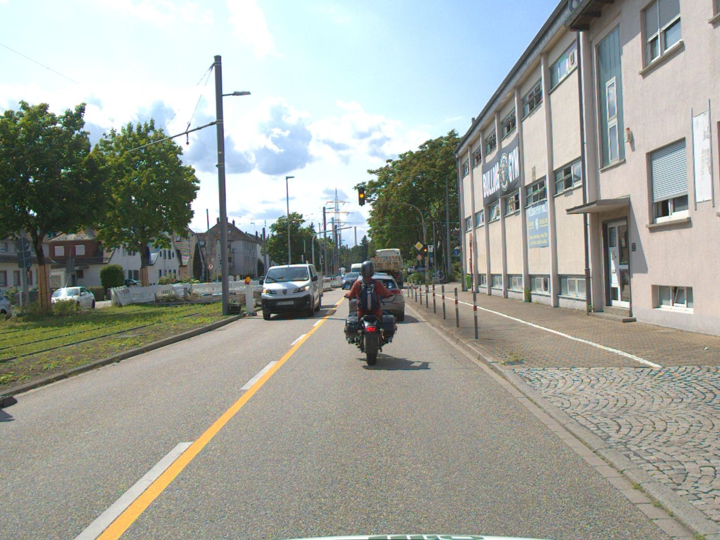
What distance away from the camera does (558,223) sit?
22935 mm

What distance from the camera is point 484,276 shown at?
38.6m

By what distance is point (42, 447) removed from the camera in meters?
6.95

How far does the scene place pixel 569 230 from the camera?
21.9 meters

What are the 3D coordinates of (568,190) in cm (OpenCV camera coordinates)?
(625, -228, 2154)

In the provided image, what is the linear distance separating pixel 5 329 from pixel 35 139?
29.3 feet

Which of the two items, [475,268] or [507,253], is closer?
[507,253]

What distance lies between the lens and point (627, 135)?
643 inches

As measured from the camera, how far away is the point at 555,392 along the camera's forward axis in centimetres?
879

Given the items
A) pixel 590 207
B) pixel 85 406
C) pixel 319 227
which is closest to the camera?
pixel 85 406

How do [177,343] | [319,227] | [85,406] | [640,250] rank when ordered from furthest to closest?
1. [319,227]
2. [177,343]
3. [640,250]
4. [85,406]

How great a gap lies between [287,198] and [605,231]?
39.2 m

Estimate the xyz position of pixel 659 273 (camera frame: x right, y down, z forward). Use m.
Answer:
(6.34, 0.08, 15.15)

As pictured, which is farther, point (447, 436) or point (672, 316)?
point (672, 316)

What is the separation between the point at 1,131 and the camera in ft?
104

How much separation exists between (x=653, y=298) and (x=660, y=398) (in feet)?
27.2

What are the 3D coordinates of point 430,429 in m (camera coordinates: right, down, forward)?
(0.67, 1.45, 6.92)

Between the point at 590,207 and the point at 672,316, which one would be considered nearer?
the point at 672,316

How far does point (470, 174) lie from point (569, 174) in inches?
759

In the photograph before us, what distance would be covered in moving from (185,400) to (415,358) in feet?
16.0

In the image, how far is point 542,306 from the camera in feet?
78.2

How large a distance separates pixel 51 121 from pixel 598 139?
2551 cm

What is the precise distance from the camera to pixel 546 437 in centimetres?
651
